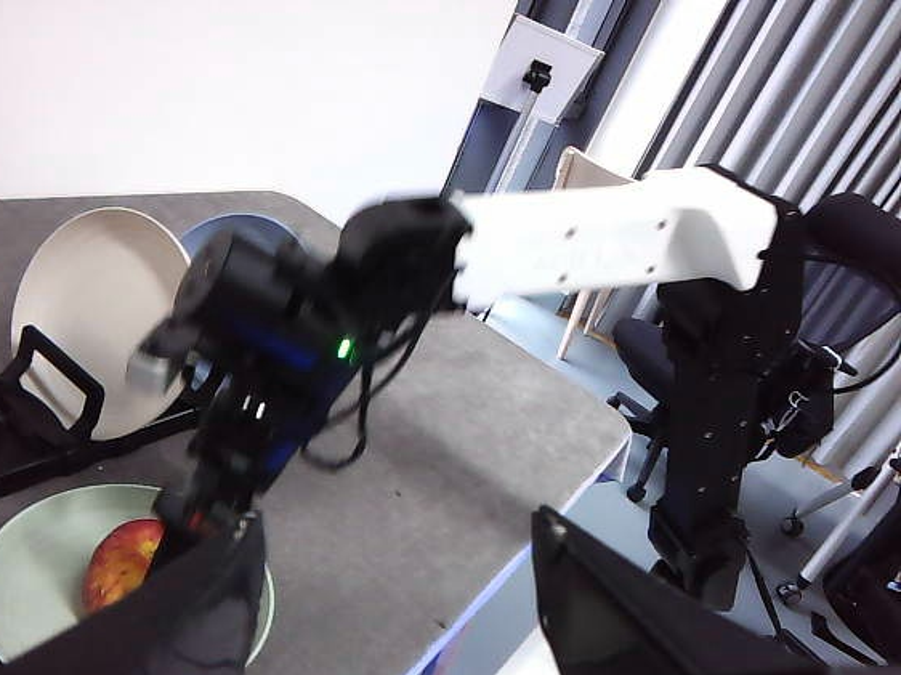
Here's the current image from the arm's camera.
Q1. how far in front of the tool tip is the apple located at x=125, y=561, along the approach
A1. About 31.9 centimeters

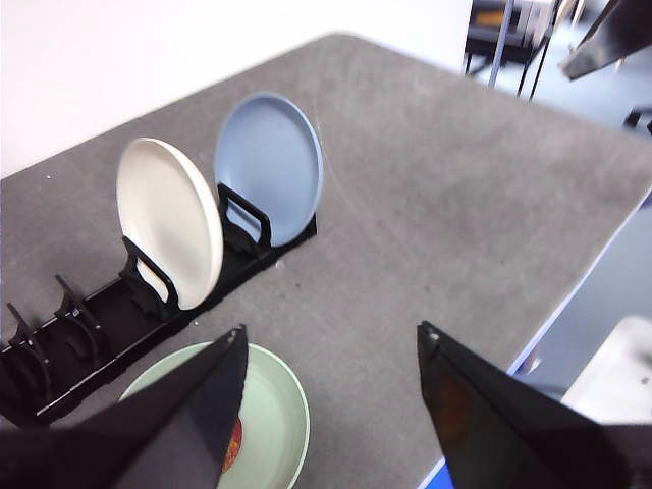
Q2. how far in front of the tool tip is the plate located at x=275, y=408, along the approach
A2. About 28.0 centimeters

